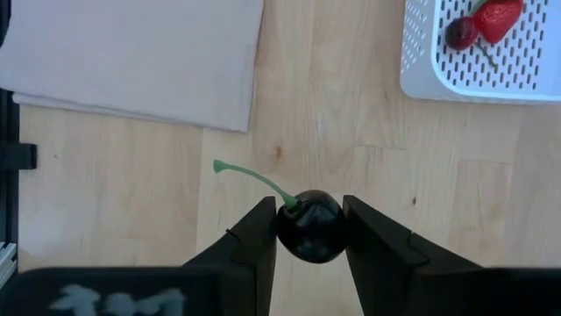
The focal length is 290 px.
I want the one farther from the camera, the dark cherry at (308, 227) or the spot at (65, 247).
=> The spot at (65, 247)
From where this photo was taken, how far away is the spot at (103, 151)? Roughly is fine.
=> ~27 cm
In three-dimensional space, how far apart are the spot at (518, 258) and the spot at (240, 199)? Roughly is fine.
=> ~26 cm
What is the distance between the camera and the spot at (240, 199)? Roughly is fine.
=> ~26 cm
